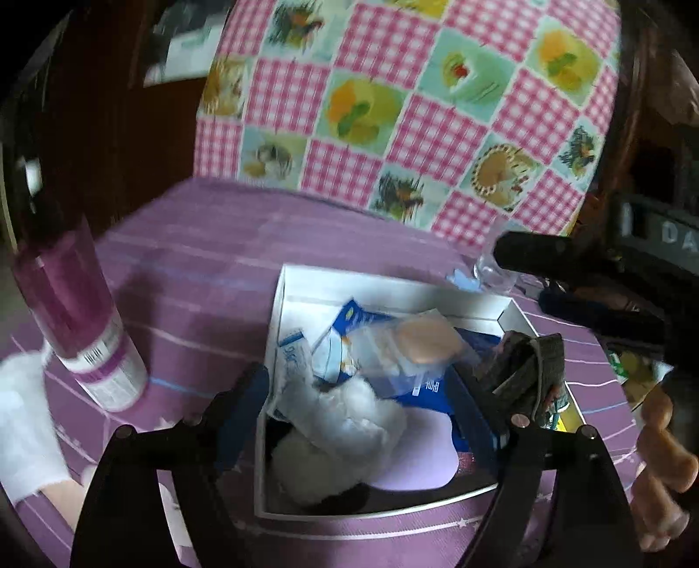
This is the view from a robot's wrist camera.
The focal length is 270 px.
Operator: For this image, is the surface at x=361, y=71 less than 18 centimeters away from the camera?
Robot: no
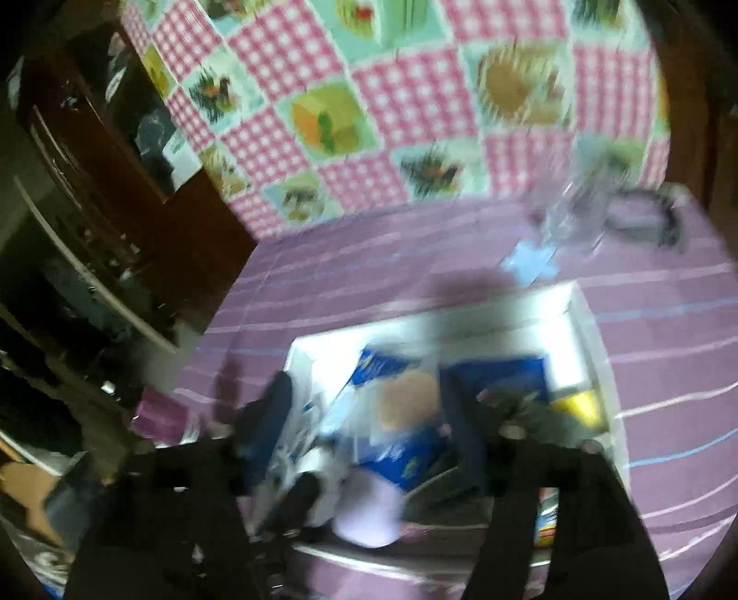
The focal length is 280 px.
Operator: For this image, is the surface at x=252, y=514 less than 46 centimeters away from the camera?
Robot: yes
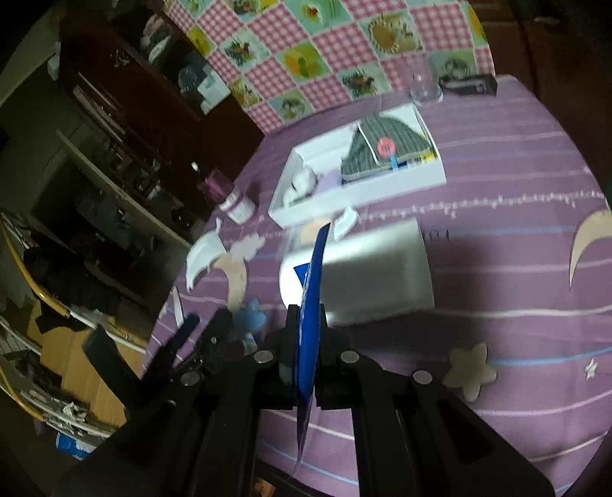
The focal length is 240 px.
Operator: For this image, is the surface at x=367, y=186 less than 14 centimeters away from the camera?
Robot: no
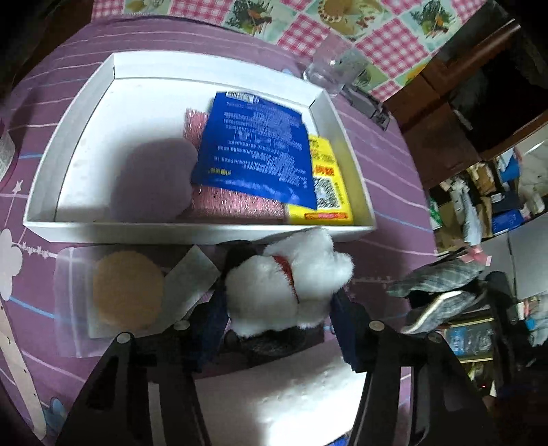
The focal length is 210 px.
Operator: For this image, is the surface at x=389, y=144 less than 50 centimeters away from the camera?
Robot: yes
